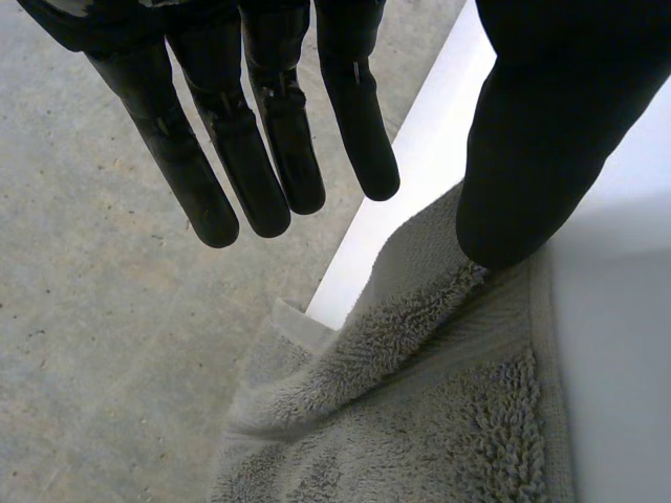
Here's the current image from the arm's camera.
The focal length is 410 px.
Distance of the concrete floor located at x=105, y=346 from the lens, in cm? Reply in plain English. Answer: Around 37.5 cm.
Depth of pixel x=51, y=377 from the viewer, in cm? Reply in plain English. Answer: 35.6 cm.
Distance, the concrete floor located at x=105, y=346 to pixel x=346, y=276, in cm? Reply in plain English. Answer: approx 23.1 cm
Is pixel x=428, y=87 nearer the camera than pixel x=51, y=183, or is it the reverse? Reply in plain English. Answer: I'd say pixel x=51, y=183.
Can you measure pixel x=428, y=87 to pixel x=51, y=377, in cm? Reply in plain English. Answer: Close to 50.2 cm.
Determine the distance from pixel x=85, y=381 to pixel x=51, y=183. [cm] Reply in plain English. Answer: That's roughly 18.9 cm.
